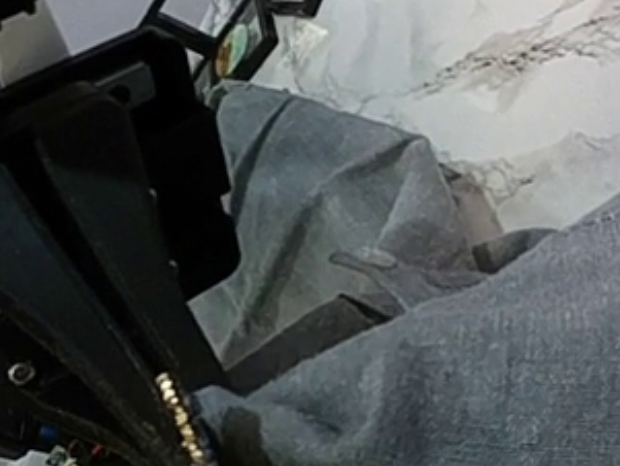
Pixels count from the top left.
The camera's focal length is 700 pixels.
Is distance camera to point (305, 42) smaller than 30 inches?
yes
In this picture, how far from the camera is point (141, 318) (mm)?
114
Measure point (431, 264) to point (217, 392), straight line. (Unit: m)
0.14
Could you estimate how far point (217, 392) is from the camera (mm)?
105
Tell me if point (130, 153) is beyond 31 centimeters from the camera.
no
